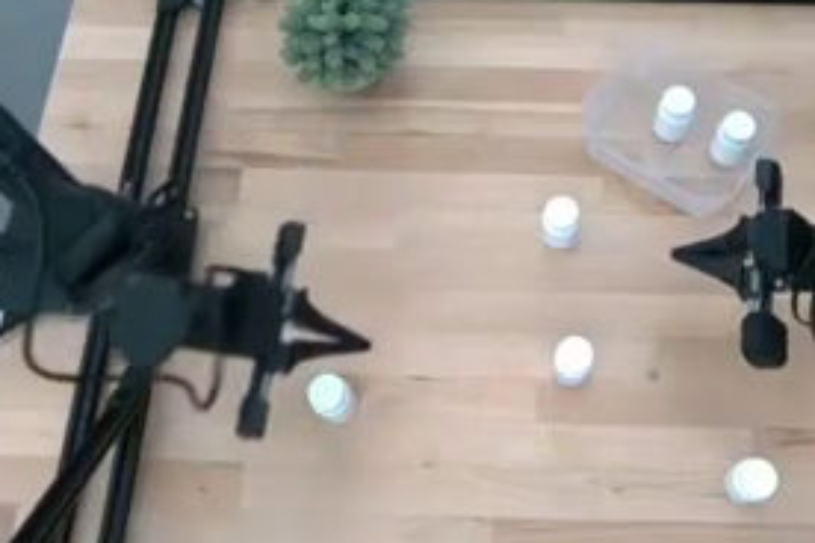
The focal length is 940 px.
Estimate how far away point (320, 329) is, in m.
0.805
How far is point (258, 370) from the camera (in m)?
0.788
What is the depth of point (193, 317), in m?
0.762
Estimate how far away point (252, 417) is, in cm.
75.4
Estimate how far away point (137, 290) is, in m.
0.686
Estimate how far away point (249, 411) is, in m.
0.755
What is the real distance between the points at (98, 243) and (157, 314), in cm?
10.4
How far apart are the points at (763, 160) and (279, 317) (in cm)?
45.3
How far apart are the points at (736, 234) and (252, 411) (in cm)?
44.6
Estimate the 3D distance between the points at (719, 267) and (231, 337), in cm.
42.9
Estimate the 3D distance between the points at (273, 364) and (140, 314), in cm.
13.2
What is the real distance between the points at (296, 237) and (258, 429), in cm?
15.8
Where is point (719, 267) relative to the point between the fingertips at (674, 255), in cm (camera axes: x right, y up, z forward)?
3.6, -0.7, -3.2
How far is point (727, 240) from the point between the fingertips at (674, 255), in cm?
5.5
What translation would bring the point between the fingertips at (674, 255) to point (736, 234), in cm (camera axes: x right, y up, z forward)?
5.2, 2.3, -3.5
